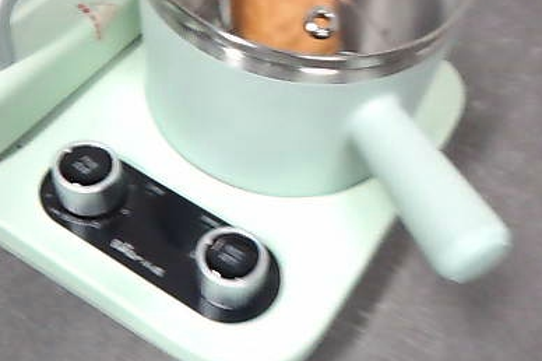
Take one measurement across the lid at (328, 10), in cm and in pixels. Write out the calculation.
Physical span ≈ 13.5 cm
Edge pixels: (158, 10), (464, 10)
Apparent span = 464 − 158 = 306 px
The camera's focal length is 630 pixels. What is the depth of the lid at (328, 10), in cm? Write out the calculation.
Depth = focal length × physical span ÷ apparent span = 630 × 13.5 ÷ 306 = 27.8 cm
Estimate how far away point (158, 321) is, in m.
0.289
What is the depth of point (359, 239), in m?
0.321
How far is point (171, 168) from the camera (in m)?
0.337
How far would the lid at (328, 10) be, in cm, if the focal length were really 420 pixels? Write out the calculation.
Depth = focal length × physical span ÷ apparent span = 420 × 13.5 ÷ 306 = 18.5 cm
